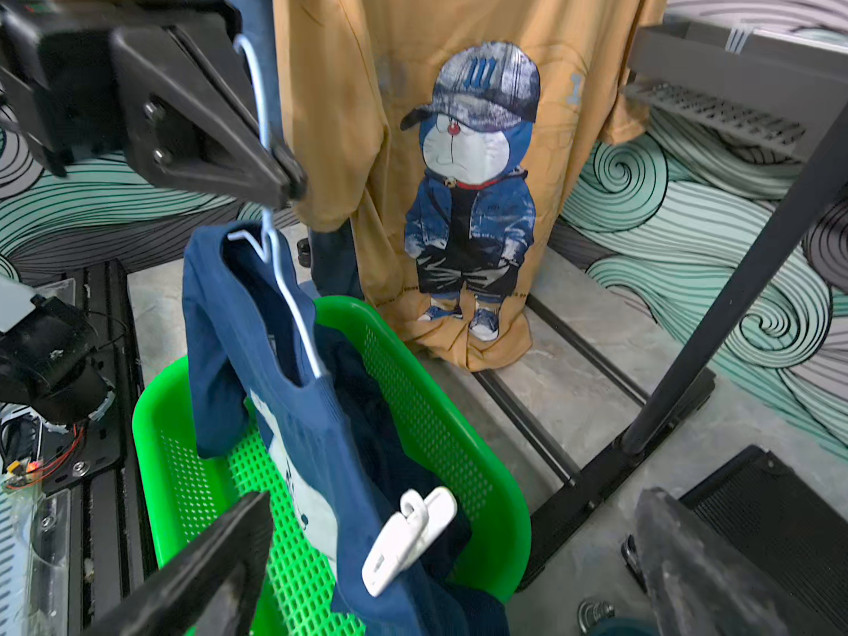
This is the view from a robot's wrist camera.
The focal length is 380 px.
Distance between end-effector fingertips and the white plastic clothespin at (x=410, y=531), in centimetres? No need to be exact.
7 centimetres.
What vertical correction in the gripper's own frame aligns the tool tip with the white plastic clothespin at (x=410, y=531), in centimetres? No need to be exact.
Down 6 centimetres.
